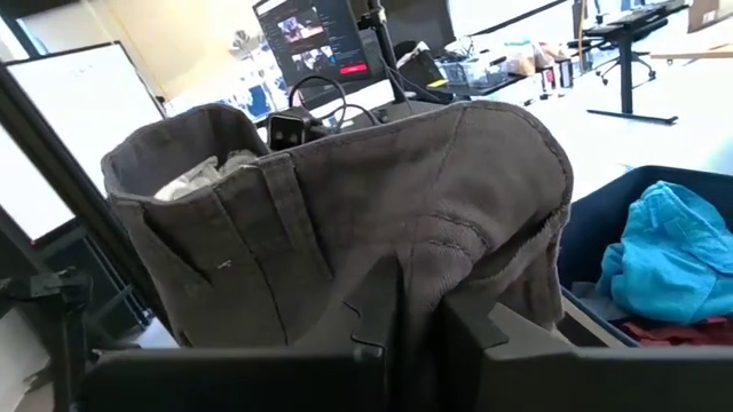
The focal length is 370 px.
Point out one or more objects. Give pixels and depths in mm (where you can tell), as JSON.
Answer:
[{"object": "bin", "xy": [607, 206], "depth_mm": 523}, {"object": "trousers", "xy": [378, 218]}]

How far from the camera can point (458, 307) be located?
7.3 cm

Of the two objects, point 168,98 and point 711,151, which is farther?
point 168,98

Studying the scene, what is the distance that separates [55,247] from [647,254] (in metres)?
2.750

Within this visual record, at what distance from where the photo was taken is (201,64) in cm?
290.0

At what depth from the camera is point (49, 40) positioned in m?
2.539

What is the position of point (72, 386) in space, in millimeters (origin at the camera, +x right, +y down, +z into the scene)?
(-517, 308, 630)

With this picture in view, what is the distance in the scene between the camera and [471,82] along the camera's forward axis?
2.291 metres

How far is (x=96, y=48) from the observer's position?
2431 mm

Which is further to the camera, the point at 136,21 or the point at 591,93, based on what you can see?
the point at 591,93

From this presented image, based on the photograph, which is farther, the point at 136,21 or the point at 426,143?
the point at 136,21

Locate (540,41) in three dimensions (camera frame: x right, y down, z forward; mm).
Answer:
(960, -955, 2116)

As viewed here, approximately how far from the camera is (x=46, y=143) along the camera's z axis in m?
0.482

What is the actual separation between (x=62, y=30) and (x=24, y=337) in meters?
2.067

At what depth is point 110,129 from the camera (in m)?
2.441

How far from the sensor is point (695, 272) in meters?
0.398

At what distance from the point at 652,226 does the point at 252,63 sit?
315.1 centimetres

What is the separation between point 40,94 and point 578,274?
2.840 m
